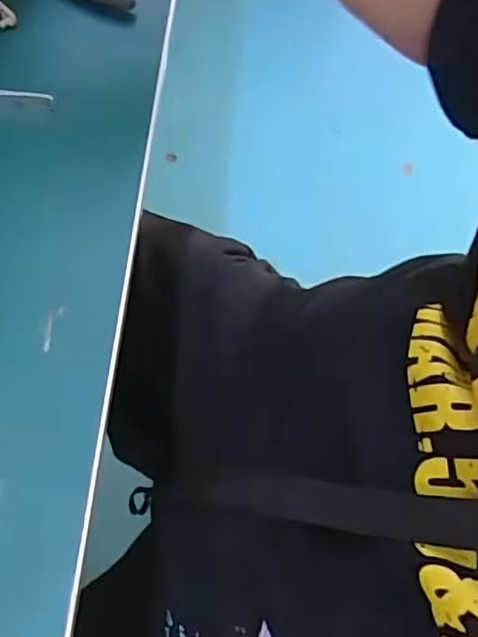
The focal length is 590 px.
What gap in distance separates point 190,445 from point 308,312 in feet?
0.419

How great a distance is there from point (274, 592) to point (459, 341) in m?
0.181

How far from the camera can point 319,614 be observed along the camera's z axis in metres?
0.347

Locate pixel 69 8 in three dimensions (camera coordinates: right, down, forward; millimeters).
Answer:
(-100, -181, 320)

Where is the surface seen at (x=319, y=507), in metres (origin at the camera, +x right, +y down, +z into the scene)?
(0.041, 0.104, 0.352)

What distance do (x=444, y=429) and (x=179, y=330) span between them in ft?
0.620

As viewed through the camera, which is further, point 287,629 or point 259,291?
point 259,291

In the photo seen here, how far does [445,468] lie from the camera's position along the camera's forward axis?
0.344 metres

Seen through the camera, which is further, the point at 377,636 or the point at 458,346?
the point at 458,346

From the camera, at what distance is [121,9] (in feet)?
1.068

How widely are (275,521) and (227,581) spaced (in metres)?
0.053

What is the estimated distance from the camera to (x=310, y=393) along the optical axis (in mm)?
381

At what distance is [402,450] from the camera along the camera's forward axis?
14.12 inches

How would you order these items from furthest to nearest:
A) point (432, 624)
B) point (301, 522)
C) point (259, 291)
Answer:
point (259, 291) > point (301, 522) > point (432, 624)

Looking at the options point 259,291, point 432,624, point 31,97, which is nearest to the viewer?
point 31,97

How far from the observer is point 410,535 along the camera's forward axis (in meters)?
0.329

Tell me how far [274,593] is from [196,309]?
0.199 m

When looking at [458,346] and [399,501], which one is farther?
[458,346]

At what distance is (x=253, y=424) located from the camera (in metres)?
0.376

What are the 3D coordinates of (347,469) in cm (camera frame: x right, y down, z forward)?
(5.8, 8.4, 35.8)

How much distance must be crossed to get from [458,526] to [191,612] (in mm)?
177

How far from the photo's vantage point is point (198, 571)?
388 millimetres

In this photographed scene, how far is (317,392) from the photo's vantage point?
0.382 m
